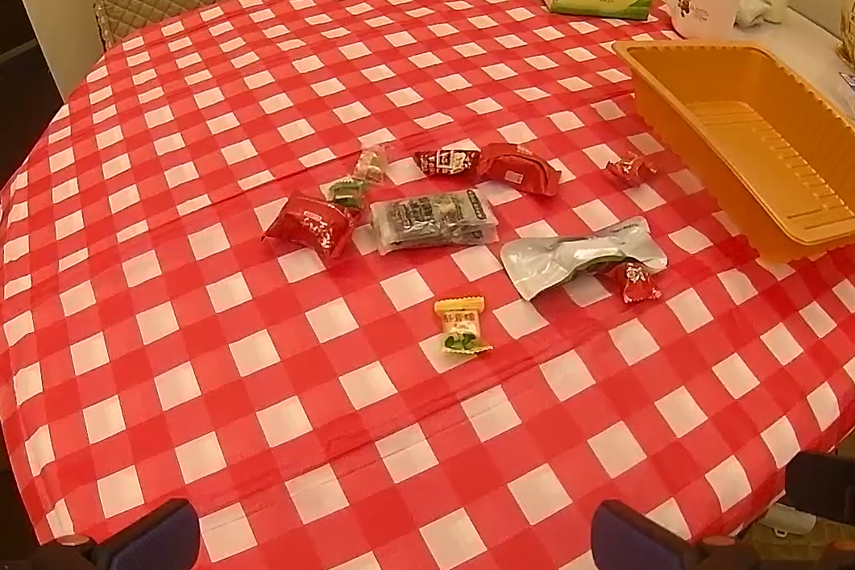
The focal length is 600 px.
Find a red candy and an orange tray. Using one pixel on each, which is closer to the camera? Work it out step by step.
Red candy: pixel (319, 225), depth ≈ 40.8 cm
Orange tray: pixel (798, 177), depth ≈ 47.2 cm
Compare the depths: 40.8 < 47.2
Closer to the camera: red candy
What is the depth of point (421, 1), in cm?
66.9
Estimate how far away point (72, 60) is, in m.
1.270
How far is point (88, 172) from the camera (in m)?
0.506
